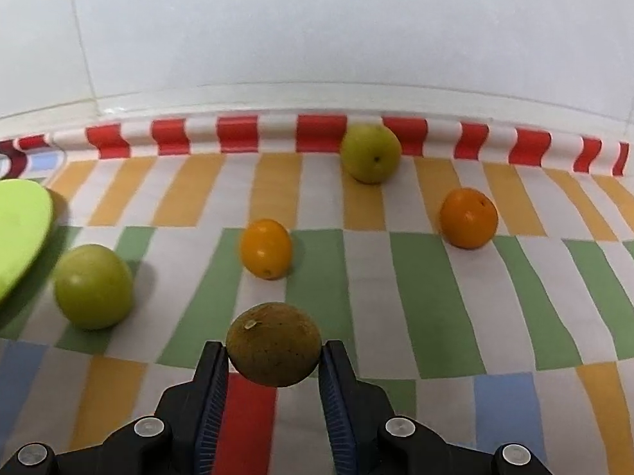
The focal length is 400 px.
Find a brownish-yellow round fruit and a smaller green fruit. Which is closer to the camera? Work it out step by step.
Brownish-yellow round fruit: at (273, 343), depth ≈ 10.9 cm
Smaller green fruit: at (369, 153), depth ≈ 29.2 cm
Depths: 10.9 < 29.2
Closer to the camera: brownish-yellow round fruit
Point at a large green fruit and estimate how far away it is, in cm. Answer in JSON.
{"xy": [93, 286], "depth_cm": 20.0}
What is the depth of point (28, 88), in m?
0.35
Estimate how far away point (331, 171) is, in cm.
33.2
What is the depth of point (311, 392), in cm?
18.4
